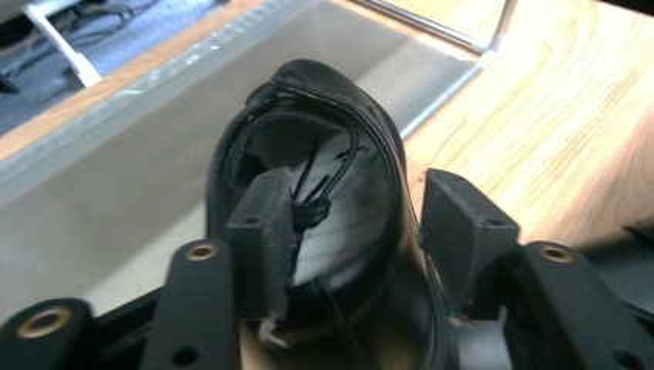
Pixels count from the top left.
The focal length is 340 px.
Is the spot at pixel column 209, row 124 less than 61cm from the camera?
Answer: yes
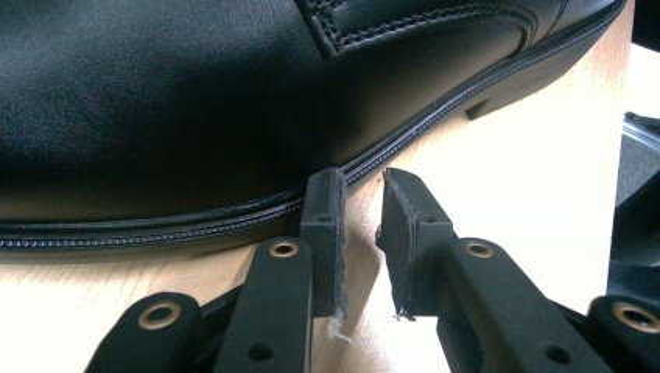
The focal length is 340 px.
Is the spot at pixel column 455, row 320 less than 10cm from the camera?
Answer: yes
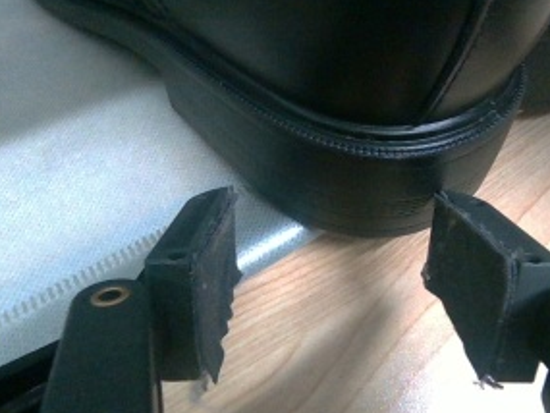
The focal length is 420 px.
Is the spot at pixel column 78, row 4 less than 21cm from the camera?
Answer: yes
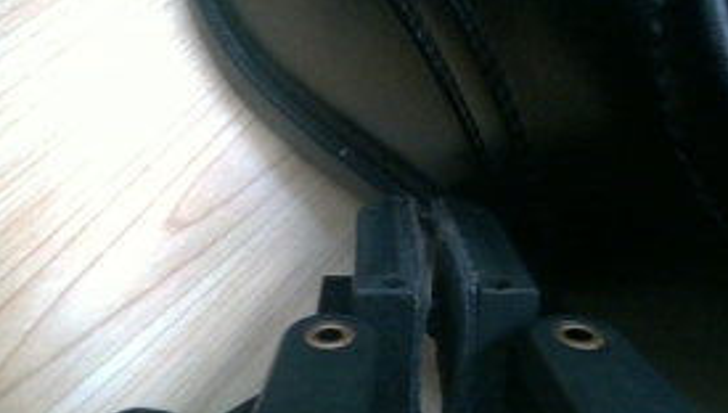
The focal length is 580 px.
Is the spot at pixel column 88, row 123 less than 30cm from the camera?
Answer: yes
